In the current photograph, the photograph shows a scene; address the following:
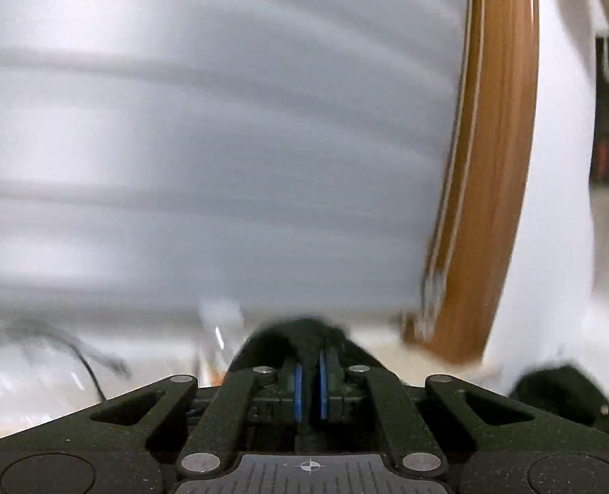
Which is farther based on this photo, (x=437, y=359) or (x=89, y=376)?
(x=437, y=359)

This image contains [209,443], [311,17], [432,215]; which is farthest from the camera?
[432,215]

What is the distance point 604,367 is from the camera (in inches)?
26.81

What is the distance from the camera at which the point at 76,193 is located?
296mm

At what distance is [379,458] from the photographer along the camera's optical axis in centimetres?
5.9

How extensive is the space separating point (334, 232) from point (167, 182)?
0.671 ft

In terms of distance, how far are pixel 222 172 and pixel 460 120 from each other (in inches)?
14.07

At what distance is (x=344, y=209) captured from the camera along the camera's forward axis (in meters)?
0.447

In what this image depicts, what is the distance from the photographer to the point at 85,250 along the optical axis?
0.313 metres

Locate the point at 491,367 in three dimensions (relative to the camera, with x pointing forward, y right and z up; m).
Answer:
(0.523, 0.300, -0.192)

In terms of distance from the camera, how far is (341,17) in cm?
37.9

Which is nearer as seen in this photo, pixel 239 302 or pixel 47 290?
pixel 47 290

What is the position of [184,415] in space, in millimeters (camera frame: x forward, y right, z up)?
(78, -28, -39)

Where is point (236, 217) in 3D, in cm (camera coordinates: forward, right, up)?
(38.4, -7.1, 3.0)

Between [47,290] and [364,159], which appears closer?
[47,290]

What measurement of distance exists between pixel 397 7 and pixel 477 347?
1.661ft

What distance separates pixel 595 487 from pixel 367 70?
0.455 metres

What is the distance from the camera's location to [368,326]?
55.1cm

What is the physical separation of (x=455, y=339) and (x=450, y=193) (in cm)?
21.6

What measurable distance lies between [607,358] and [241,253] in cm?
96.9

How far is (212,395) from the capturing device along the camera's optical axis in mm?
86

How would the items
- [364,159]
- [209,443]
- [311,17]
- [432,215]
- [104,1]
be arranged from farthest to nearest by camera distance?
[432,215] > [364,159] > [311,17] > [104,1] > [209,443]

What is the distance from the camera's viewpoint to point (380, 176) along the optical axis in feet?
1.513
